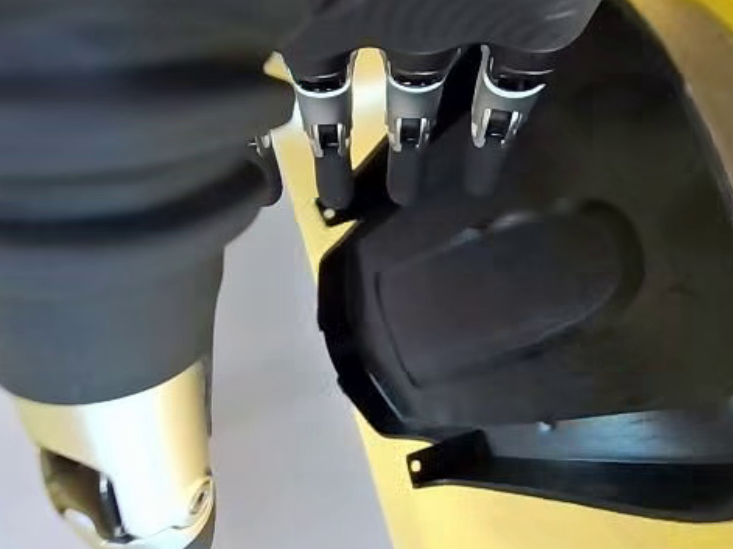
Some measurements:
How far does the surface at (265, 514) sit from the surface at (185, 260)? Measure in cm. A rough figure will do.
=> 64 cm
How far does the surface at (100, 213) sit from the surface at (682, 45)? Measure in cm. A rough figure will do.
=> 16 cm
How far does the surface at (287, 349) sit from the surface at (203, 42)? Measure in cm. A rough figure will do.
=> 61 cm
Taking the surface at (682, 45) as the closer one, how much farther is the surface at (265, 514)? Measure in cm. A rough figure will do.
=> 48 cm
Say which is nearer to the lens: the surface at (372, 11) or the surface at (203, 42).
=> the surface at (203, 42)
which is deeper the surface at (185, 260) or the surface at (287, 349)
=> the surface at (287, 349)
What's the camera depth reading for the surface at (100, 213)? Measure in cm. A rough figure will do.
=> 6 cm
